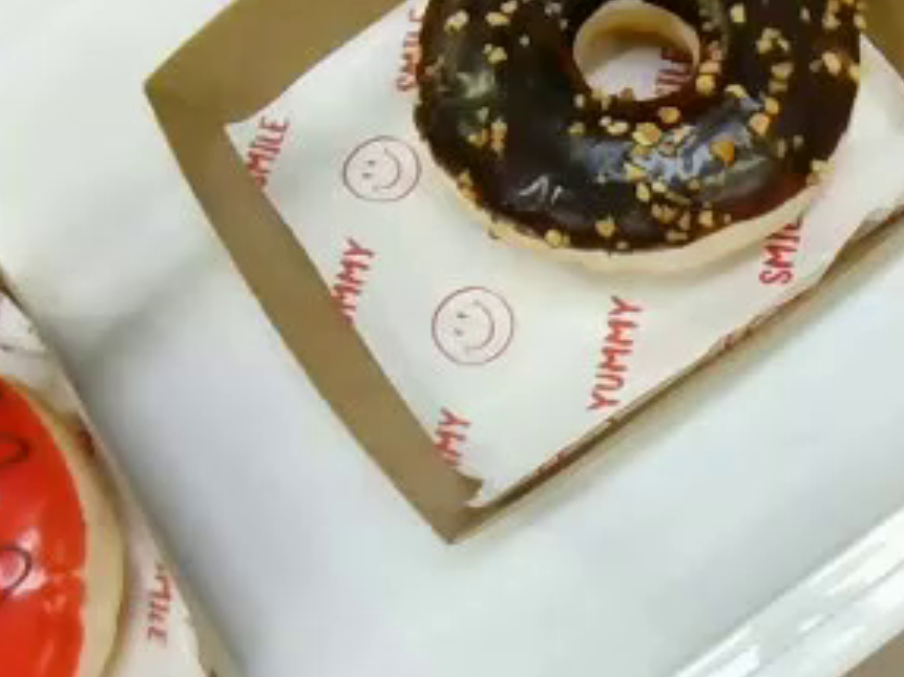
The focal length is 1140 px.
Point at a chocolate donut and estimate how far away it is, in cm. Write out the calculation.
Pixel: (669, 181)
Edge pixels: (419, 55), (857, 74)
Size in the image = √((857 - 419)² + (74 - 55)²) = 438 px
Actual size ≈ 8.8 cm
Depth = focal length · actual size / size in the image = 1140 · 8.8 / 438 = 22.9 cm
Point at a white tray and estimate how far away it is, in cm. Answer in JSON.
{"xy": [880, 448], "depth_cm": 22.6}
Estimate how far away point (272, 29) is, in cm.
24.8
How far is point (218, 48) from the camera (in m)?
0.244
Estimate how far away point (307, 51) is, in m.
0.258
